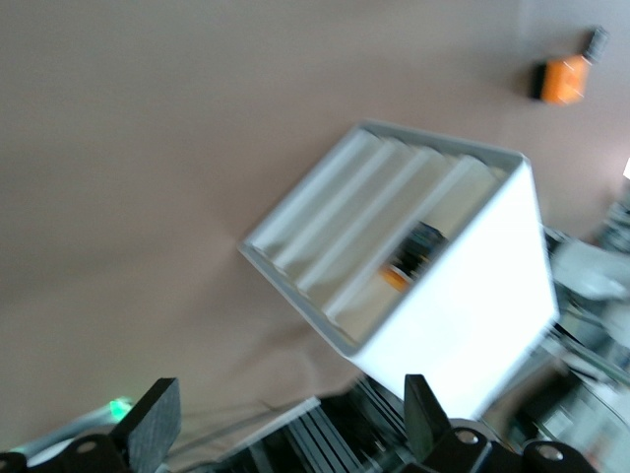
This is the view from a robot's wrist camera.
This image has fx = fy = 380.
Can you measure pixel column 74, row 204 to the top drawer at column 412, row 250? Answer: 39.4 centimeters
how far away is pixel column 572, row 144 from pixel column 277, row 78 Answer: 84.5 centimeters
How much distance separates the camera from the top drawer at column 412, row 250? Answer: 43.0 centimeters
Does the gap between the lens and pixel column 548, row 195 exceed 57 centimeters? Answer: Yep
